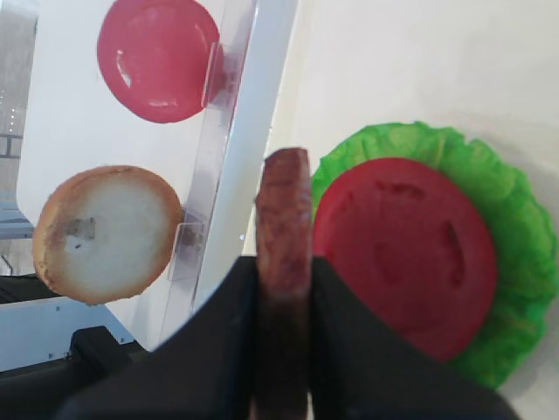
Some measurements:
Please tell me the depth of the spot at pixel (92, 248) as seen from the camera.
That's 27.7 cm.
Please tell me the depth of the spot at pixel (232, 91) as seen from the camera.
That's 26.6 cm.
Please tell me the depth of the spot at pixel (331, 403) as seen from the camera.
That's 7.5 cm.
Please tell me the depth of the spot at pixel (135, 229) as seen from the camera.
That's 29.5 cm.
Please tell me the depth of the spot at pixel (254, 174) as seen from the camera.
That's 27.9 cm.
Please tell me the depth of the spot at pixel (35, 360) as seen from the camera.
That's 85.4 cm.
